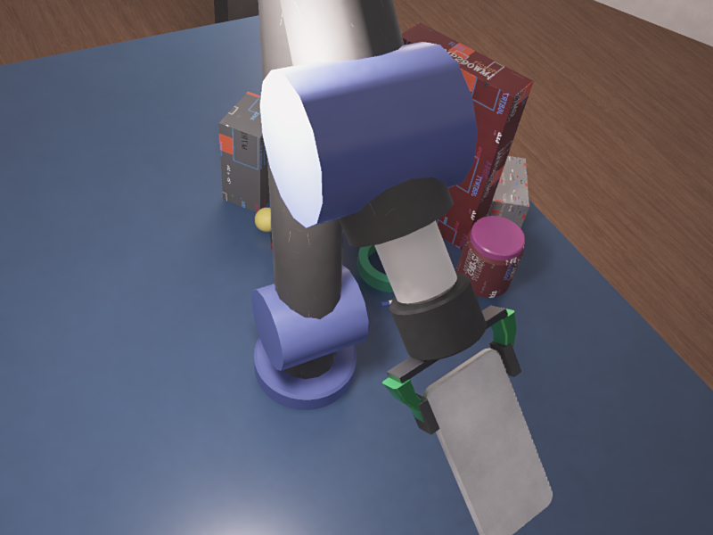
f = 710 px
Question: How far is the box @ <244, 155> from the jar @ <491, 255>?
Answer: 41.1 cm

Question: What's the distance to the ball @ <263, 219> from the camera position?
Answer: 114.0 cm

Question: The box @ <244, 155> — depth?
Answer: 111.1 cm

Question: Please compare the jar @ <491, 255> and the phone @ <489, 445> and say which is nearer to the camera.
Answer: the phone

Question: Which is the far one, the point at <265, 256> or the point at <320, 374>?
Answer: the point at <265, 256>

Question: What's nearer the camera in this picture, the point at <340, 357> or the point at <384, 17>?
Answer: the point at <384, 17>

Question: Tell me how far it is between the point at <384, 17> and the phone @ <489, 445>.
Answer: 34.1 cm

